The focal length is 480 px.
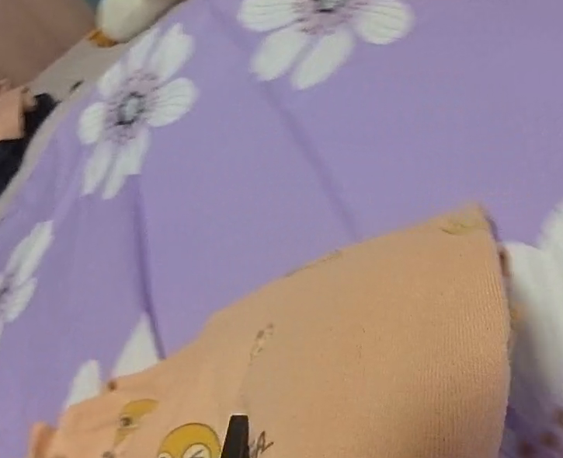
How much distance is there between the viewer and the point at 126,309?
1.174ft

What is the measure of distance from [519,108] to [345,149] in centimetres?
11.9

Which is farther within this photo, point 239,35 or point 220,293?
point 239,35

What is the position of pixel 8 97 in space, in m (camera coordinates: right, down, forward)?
(-0.512, -0.268, 0.785)

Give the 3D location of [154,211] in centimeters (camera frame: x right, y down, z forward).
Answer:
(-11.7, -1.9, 43.7)

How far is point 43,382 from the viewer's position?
1.251 feet

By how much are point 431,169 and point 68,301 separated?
36.4 centimetres

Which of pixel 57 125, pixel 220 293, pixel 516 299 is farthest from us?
pixel 57 125

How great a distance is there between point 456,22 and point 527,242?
0.231 meters

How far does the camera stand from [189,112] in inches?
20.65

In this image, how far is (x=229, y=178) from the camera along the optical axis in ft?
1.273

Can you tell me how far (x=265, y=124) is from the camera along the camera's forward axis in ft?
1.344

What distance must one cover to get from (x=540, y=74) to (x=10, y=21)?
60.67 inches

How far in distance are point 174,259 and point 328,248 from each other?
5.65 inches

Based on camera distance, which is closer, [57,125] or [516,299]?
[516,299]

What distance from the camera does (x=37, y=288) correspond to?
1.733 feet

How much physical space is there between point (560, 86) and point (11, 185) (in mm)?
822

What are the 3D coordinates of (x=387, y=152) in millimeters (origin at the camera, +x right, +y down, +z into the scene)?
(65, -49, 291)

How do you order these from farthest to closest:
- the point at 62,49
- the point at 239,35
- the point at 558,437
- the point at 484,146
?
the point at 62,49
the point at 239,35
the point at 484,146
the point at 558,437

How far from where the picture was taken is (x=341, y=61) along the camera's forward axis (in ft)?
1.332

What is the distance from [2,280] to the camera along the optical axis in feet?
2.153

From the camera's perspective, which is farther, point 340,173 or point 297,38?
point 297,38

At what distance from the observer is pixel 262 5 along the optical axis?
1.734 feet
